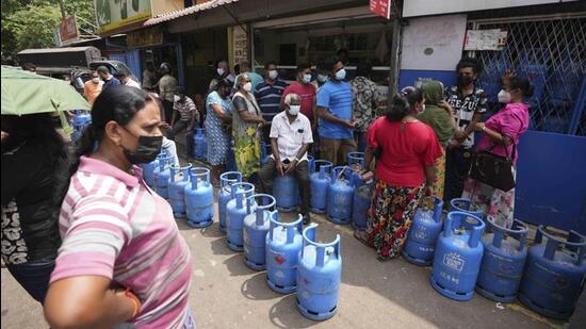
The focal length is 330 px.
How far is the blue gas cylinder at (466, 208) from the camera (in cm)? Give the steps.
Edge pixels: (449, 204), (483, 213)
Real span ≈ 38.4 cm
Span in pixels = √((483 - 449)² + (213 - 204)²) = 35 px
Depth = focal length · real span / span in pixels = 330 · 38.4 / 35 = 362.1 cm
